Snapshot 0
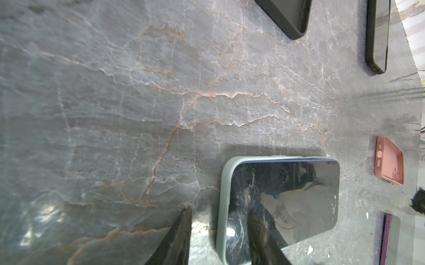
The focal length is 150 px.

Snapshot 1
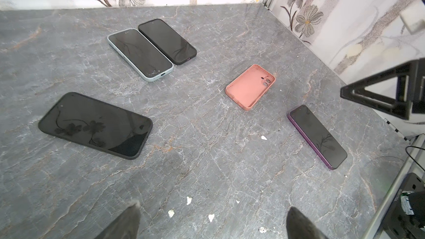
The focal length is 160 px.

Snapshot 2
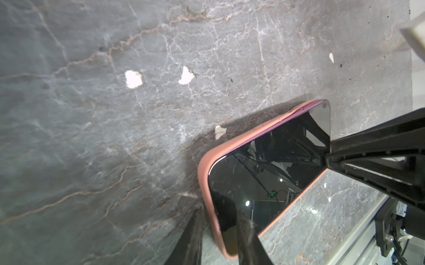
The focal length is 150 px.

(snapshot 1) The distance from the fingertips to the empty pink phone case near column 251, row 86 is 36 cm.
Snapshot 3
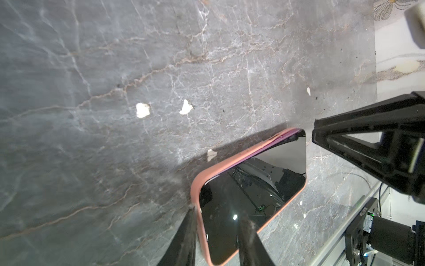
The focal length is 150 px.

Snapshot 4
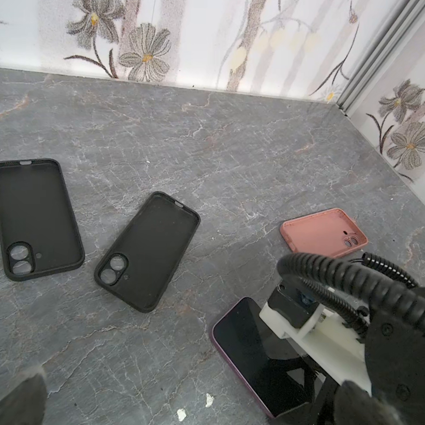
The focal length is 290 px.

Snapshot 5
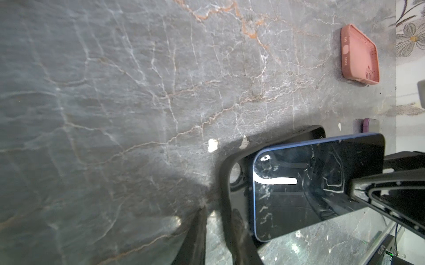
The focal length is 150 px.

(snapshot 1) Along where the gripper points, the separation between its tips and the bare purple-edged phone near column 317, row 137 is 26 cm.
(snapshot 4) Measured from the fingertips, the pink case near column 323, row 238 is 42 cm away.
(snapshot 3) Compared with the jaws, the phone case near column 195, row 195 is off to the left.
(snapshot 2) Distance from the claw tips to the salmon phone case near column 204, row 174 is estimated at 3 cm.
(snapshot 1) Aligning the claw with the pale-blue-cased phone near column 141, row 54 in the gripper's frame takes 16 cm to the left and 5 cm up.
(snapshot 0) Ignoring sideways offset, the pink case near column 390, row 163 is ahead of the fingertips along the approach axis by 19 cm.
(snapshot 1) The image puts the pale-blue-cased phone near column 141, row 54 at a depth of 36 cm.
